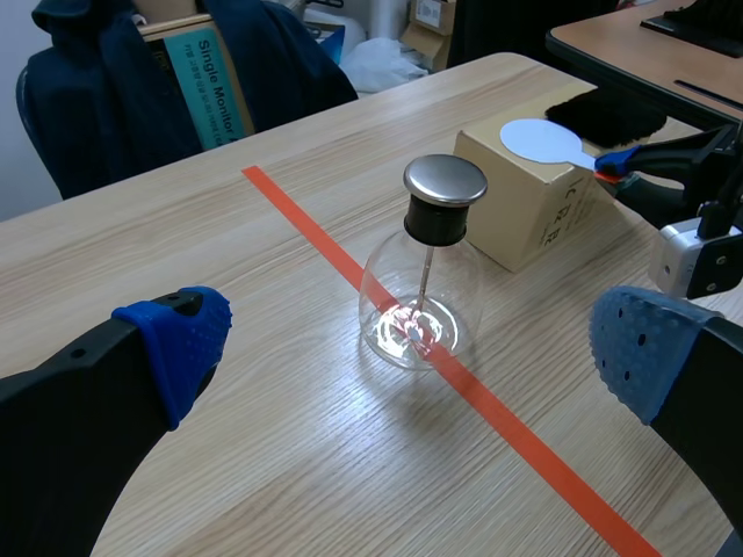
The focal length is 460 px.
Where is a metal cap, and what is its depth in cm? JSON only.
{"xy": [445, 180], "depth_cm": 26.3}
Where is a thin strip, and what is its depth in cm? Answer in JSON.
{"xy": [540, 457], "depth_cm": 31.3}
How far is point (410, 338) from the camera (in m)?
0.334
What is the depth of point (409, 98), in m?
0.642
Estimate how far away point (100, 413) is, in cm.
7.4
